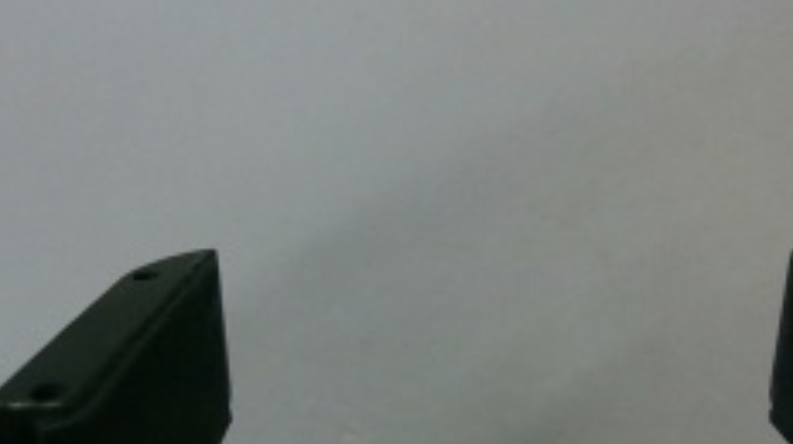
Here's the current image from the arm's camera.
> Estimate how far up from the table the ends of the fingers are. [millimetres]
I'd estimate 52 mm.
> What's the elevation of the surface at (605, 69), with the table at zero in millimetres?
It's 0 mm up.
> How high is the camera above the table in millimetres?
The camera is at 154 mm.
